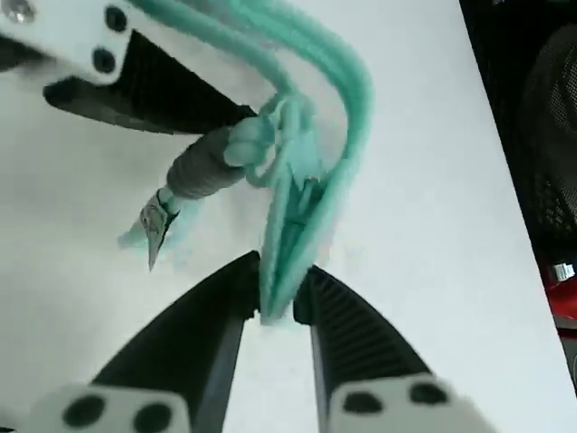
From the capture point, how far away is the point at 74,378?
250 mm

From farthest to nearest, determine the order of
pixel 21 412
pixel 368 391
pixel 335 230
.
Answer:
pixel 335 230, pixel 21 412, pixel 368 391

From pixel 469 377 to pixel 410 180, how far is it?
19.5cm

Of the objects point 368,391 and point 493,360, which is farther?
point 493,360

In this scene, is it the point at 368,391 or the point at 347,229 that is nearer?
the point at 368,391

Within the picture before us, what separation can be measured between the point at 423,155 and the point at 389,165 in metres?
0.044

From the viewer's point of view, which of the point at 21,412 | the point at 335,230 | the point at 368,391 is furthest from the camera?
the point at 335,230

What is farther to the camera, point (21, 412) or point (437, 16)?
point (437, 16)

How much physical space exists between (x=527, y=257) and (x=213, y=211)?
13.73 inches

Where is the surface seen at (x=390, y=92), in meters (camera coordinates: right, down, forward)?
(0.096, -0.117, 0.382)

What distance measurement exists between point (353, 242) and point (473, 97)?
0.729 feet

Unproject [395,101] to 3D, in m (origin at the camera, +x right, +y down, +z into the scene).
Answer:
(0.100, -0.109, 0.384)

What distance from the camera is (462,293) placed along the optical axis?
15.44 inches

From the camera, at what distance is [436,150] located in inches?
15.75

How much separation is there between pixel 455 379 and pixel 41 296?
345 mm

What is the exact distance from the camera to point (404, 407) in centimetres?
7.4

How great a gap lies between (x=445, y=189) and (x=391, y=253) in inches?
3.74

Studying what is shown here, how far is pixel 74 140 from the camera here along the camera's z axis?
0.866 ft

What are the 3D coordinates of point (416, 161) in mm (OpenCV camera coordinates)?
(122, -53, 387)

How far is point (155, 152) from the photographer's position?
0.932 ft

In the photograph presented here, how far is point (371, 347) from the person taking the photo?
0.306 feet

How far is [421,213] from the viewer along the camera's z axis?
0.382m

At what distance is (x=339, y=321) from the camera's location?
0.103 meters
